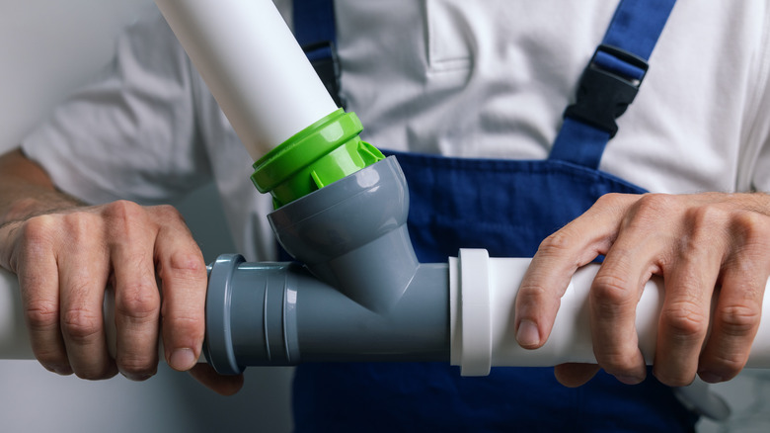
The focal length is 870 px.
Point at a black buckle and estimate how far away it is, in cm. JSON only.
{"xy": [606, 90], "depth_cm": 59.1}
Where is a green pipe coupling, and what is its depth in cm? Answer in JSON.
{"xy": [314, 158], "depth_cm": 43.0}
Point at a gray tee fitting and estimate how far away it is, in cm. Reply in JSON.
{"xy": [338, 288], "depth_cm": 46.2}
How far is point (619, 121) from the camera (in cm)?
61.5
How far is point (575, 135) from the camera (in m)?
0.605
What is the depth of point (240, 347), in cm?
45.8
